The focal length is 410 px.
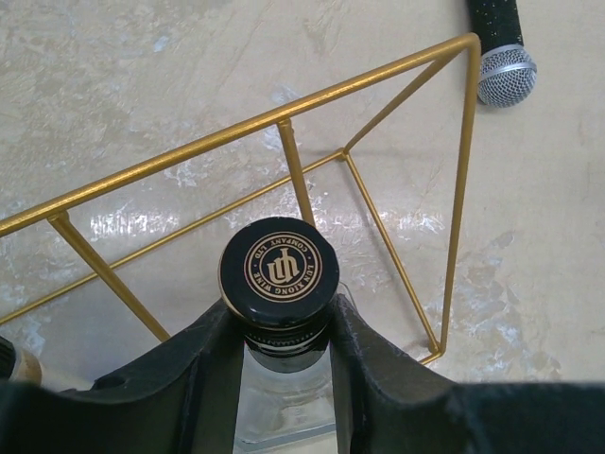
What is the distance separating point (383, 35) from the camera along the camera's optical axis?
372mm

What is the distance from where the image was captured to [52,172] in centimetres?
32.1

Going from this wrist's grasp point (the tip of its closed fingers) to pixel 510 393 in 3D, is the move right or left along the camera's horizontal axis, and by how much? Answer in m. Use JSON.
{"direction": "right", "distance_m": 0.023}

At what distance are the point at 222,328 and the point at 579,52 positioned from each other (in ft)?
1.557

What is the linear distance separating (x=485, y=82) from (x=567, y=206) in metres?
0.156

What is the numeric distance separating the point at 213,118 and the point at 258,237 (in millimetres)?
251

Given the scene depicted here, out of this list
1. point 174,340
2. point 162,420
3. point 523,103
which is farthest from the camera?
point 523,103

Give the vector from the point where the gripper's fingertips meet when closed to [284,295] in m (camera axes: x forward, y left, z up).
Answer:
(-0.039, -0.001, 0.007)

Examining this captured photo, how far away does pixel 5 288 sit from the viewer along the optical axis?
31.3cm

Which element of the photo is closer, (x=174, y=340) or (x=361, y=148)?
(x=174, y=340)

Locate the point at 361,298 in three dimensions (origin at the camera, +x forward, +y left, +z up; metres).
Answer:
(0.361, -0.053, -0.064)

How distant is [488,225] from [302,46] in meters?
0.239

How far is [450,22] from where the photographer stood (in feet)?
1.258

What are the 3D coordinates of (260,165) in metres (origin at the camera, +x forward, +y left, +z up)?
(0.350, 0.036, 0.053)

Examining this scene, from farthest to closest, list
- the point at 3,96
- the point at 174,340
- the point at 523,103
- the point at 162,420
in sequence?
1. the point at 523,103
2. the point at 3,96
3. the point at 174,340
4. the point at 162,420

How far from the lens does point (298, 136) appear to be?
35.5 centimetres

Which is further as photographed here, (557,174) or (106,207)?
(557,174)

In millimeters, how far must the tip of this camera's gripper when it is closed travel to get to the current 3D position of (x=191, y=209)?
213

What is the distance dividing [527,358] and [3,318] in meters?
0.458

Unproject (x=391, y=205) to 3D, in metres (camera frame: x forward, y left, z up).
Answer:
(0.369, -0.081, 0.019)

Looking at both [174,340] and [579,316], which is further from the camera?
[579,316]

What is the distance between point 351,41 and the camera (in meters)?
0.367

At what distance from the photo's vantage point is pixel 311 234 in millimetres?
120

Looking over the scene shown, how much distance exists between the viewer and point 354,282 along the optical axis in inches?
14.19

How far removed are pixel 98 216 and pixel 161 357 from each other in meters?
0.277

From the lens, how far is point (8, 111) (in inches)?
12.50

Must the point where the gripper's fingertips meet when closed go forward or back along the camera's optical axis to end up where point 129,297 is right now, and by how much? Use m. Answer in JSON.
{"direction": "forward", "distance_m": 0.028}
